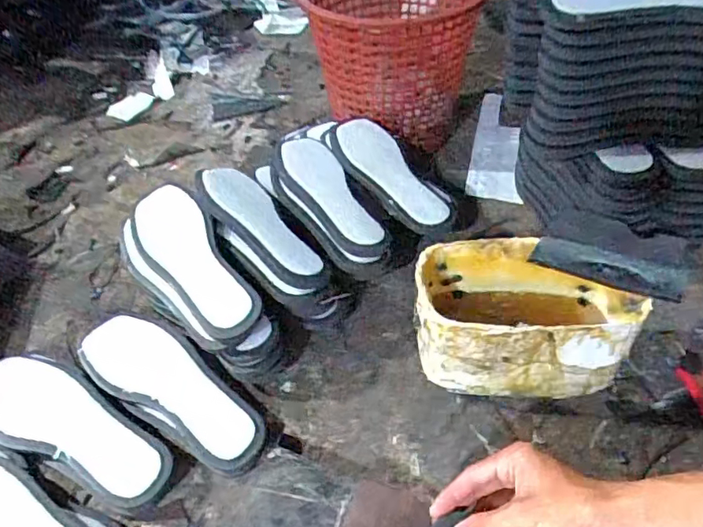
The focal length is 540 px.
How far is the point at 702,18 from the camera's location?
498 millimetres

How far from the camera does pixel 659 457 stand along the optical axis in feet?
1.701

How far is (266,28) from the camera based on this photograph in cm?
126.7

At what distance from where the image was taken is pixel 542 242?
520 mm

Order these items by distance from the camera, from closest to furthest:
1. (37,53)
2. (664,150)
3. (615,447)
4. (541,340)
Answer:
(541,340) → (615,447) → (664,150) → (37,53)

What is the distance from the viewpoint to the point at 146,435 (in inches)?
20.69

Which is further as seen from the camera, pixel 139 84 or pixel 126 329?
pixel 139 84

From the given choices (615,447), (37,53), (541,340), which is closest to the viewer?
(541,340)

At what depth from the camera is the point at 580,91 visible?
549mm

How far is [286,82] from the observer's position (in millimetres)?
1083

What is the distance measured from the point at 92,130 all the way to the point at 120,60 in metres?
0.258

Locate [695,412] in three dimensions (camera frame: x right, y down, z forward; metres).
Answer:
(0.341, 0.148, 0.538)

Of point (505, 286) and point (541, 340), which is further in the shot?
point (505, 286)

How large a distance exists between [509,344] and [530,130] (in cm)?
27.1

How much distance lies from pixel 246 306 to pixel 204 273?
0.250ft

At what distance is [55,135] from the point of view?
950 mm

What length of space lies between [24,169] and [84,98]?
23.5cm

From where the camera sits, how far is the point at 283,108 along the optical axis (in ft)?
3.288

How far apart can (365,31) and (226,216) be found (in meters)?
0.295

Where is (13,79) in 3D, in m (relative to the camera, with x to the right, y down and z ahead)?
(-0.627, -0.341, 1.009)

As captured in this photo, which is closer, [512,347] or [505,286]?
[512,347]

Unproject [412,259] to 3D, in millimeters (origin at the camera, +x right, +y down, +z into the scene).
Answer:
(74, -5, 651)

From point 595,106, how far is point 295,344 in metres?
0.408
